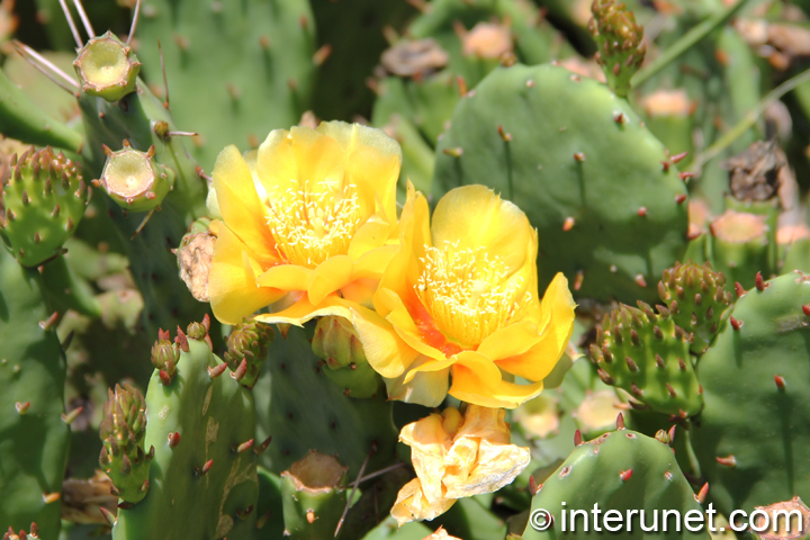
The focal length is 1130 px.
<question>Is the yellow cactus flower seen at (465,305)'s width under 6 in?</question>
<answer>yes</answer>
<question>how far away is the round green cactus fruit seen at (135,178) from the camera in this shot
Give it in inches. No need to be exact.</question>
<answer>roughly 14 in</answer>
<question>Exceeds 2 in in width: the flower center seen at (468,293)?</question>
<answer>no</answer>
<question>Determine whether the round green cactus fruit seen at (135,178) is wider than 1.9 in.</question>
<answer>no</answer>
